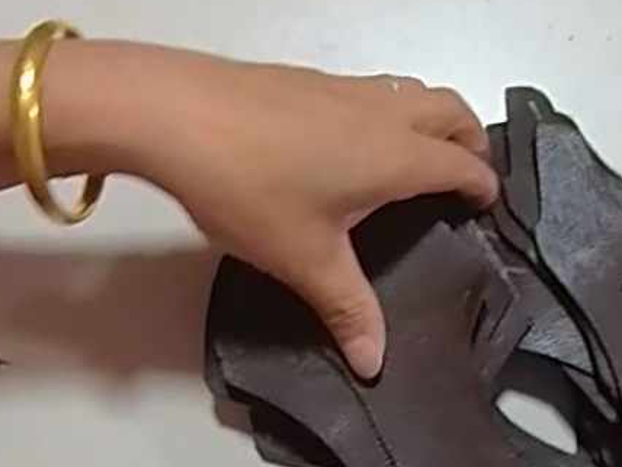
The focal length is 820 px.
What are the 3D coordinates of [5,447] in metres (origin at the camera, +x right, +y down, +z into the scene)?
(-0.129, 0.091, 0.372)

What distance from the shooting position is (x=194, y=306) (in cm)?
37.2

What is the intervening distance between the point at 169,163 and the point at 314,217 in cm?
4.9

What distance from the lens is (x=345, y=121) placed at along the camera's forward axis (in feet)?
0.906

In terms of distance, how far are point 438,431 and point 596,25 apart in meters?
0.216

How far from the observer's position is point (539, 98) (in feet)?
1.123

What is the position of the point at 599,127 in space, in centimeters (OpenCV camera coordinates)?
(13.7, -5.0, 37.6)

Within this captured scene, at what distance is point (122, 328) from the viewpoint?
37.6 cm

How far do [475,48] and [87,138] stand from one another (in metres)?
0.211

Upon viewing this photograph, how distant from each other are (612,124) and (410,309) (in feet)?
0.486

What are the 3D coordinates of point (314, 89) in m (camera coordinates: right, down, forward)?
(0.002, -0.049, 0.280)

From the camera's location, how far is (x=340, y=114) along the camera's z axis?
27.7cm

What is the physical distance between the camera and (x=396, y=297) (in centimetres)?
31.0

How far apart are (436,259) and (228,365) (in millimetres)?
90

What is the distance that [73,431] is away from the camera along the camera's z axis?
1.212ft

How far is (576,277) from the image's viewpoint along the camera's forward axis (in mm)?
313

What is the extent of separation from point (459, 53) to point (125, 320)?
7.79 inches

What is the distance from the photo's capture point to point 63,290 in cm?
38.5
